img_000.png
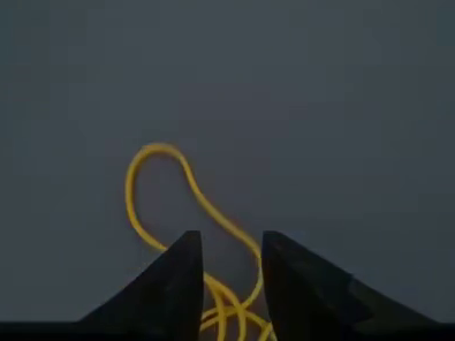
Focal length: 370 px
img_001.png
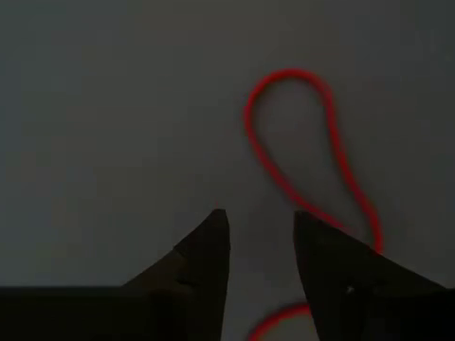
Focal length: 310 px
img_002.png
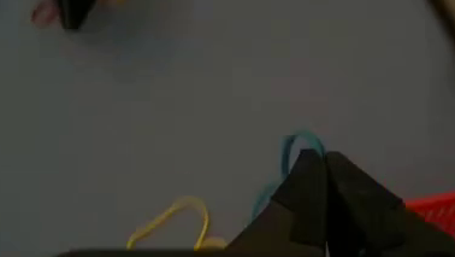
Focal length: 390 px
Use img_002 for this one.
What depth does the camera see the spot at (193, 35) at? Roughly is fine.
About 42 cm.

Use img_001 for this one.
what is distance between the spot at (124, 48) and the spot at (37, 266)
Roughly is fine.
About 10 cm.

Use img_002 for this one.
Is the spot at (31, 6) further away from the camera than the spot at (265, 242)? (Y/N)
Y.

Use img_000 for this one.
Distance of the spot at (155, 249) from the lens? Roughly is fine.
About 16 cm.

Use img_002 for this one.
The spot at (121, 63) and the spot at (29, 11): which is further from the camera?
The spot at (29, 11).

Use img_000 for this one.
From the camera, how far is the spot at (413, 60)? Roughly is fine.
About 16 cm.

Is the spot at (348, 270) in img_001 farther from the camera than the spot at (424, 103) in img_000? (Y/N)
N.

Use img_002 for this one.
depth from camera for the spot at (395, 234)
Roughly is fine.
About 6 cm.

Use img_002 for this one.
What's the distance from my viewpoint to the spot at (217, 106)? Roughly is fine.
About 37 cm.

